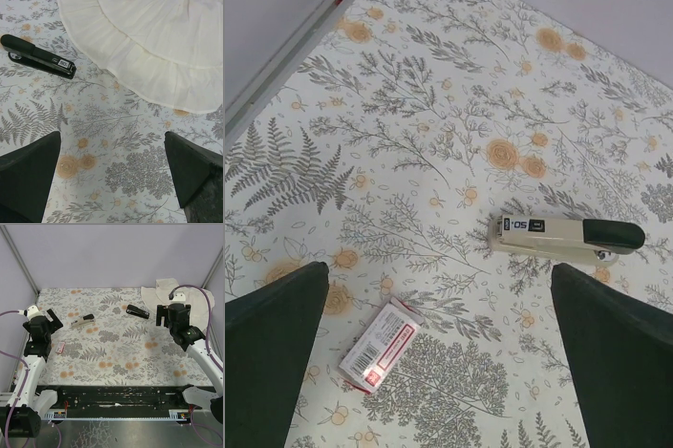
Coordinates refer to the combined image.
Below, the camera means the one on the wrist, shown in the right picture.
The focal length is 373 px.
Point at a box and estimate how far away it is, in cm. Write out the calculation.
Pixel: (381, 345)
Opposite edges: (363, 333), (398, 359)
Span in the image = √((398 - 363)² + (359 - 333)²) = 44 px
Real span ≈ 3.7 cm
Distance from the camera = focal length · real span / span in the image = 373 · 3.7 / 44 = 31.4 cm
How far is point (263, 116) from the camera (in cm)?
37.8
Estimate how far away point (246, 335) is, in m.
0.09
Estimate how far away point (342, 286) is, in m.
0.34
